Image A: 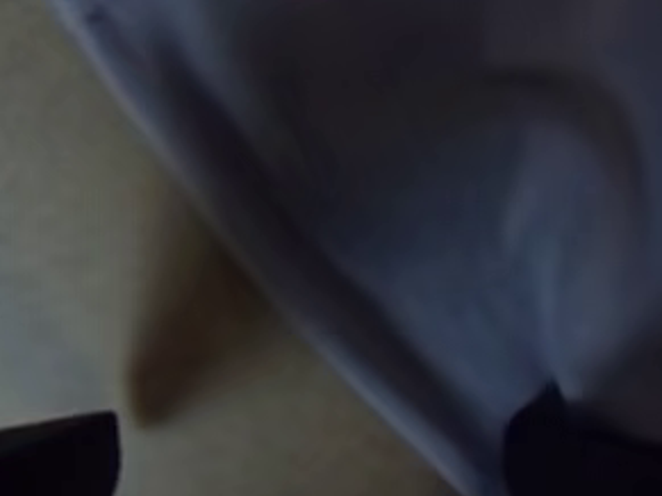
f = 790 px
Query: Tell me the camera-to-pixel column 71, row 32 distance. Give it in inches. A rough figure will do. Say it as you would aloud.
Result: Four inches.
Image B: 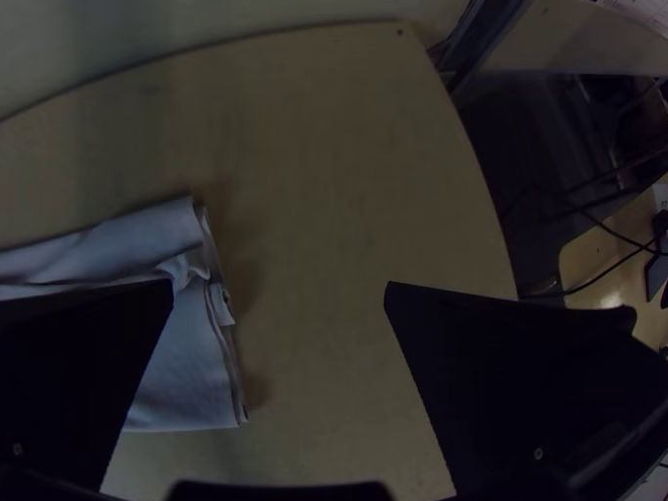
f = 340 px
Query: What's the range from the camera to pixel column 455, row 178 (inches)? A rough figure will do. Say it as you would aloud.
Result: Thirteen inches.
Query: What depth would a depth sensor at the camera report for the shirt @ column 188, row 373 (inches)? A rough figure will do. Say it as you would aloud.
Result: Ten inches.
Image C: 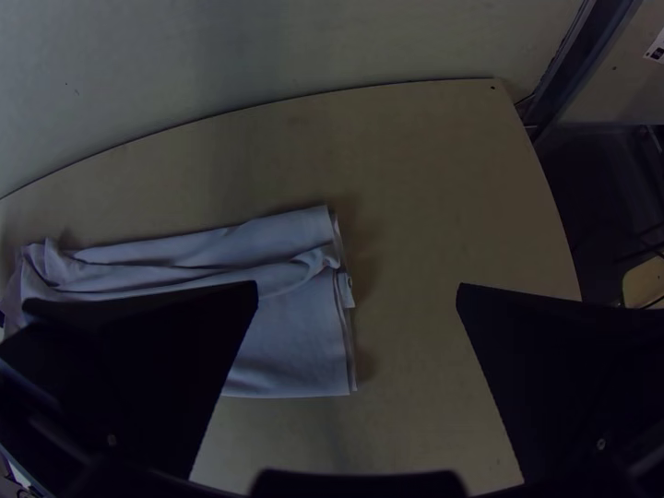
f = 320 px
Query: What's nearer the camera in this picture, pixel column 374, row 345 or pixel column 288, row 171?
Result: Pixel column 374, row 345.
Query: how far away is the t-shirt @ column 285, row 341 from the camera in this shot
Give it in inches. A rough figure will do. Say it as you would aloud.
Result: Thirteen inches.
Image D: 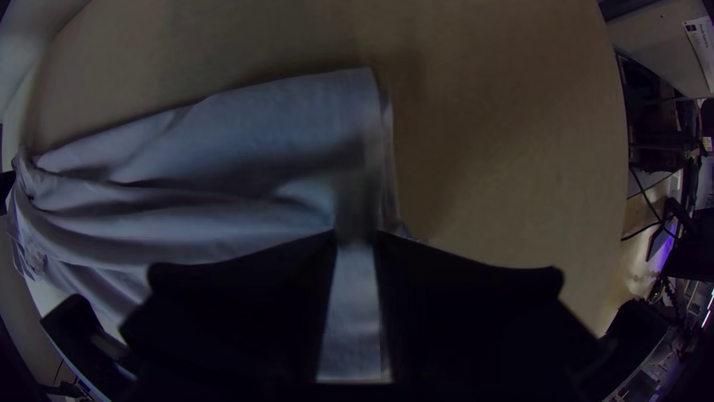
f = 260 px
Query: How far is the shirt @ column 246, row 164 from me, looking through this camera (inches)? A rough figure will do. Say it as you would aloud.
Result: Five inches.
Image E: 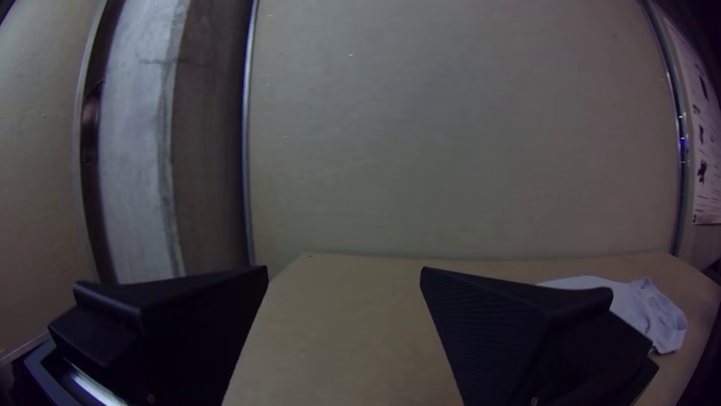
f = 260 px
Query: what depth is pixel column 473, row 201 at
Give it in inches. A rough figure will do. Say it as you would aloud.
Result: Twenty inches.
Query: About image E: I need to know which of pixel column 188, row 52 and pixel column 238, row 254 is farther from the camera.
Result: Pixel column 238, row 254.
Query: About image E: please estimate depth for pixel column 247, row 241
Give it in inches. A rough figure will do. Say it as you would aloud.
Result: Twenty-six inches.
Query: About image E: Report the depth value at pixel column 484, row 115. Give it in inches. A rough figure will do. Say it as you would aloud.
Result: Nineteen inches.
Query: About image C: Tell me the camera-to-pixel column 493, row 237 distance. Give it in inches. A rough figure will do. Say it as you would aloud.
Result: Thirteen inches.
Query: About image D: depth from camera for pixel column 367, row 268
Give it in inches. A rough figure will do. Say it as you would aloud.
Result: Five inches.
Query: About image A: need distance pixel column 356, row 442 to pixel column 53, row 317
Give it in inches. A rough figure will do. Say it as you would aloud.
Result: Two inches.
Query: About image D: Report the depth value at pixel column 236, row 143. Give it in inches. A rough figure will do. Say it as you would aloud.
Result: Four inches.
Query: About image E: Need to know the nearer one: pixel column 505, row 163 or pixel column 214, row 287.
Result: Pixel column 214, row 287.
